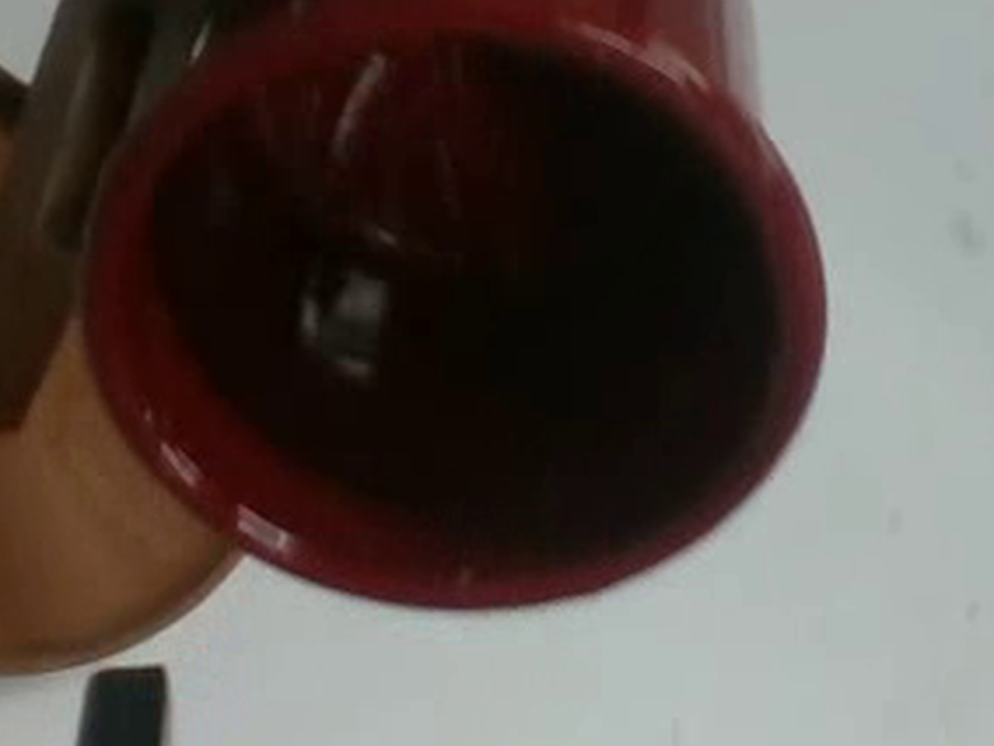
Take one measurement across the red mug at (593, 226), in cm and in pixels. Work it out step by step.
Actual size: about 8.9 cm
Endpoints: (219, 24), (820, 349)
Size in pixels = sqrt((820 - 219)^2 + (349 - 24)^2) = 683 px
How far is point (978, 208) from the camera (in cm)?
62.1
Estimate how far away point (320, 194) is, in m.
0.367
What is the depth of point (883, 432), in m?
0.584
